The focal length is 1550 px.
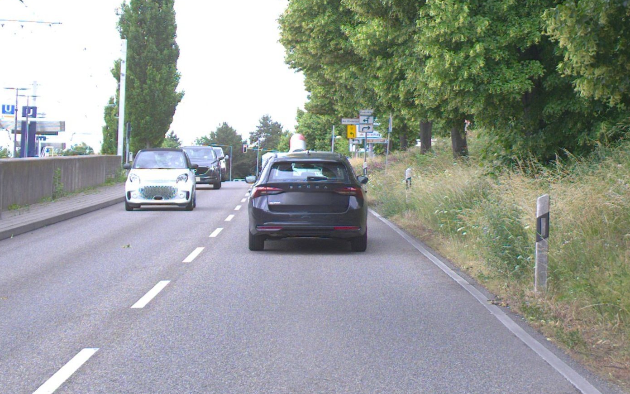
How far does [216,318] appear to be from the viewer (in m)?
14.0

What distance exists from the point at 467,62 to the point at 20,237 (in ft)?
26.8

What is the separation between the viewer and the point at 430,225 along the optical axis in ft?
99.8

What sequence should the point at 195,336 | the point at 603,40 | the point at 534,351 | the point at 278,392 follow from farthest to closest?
the point at 603,40 → the point at 195,336 → the point at 534,351 → the point at 278,392

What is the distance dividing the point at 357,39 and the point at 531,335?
95.8 ft

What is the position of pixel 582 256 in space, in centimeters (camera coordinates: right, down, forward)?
(275, 61, 1588)

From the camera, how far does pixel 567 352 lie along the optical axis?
11819 mm

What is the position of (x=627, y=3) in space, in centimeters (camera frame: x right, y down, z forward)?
(294, -181, 1452)

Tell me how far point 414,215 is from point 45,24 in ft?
71.6

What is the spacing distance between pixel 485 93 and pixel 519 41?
1.01 m

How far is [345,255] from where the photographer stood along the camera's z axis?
2222 cm

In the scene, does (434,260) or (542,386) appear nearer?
(542,386)

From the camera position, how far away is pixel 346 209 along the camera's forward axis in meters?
21.5

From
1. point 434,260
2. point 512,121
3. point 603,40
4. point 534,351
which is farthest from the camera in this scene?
point 512,121

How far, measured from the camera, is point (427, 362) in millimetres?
11348

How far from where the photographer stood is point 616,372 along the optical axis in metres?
10.9

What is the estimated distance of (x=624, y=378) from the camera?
10631mm

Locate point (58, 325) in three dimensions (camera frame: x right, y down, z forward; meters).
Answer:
(-2.22, 1.10, 13.50)

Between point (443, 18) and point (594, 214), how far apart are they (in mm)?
11302

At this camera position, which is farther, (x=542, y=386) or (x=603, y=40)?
(x=603, y=40)

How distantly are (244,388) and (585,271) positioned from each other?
6484 millimetres

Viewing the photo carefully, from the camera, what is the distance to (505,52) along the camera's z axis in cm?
2507

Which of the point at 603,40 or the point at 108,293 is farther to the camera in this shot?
the point at 108,293
